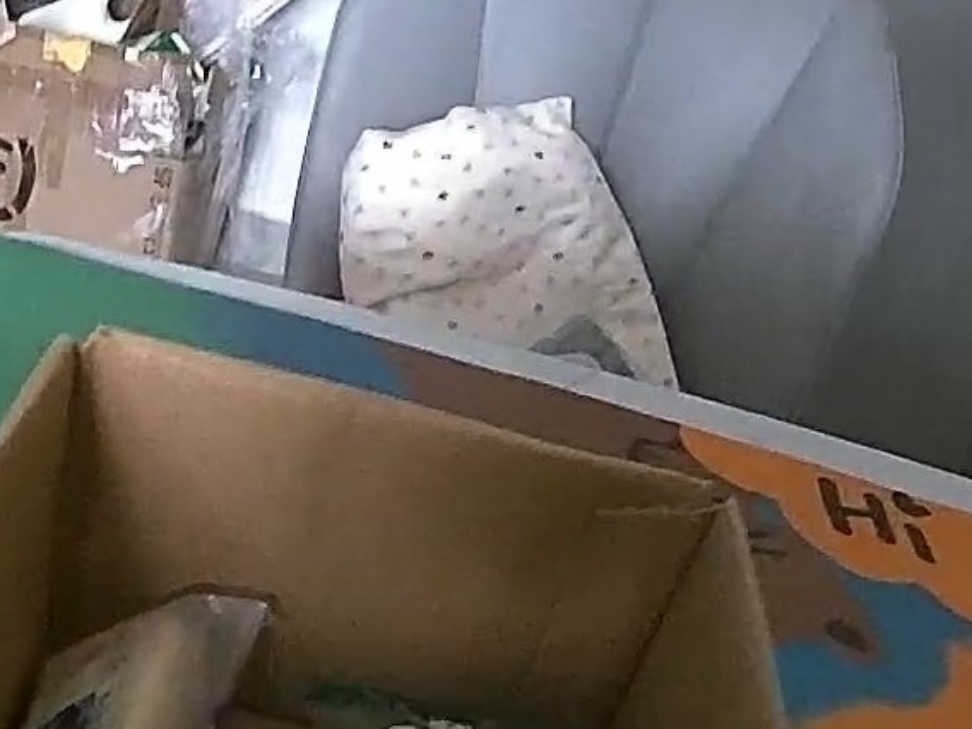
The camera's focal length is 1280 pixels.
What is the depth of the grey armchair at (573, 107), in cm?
100.7
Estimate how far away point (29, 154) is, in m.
1.68
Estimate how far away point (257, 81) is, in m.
1.79
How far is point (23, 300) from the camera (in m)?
0.47
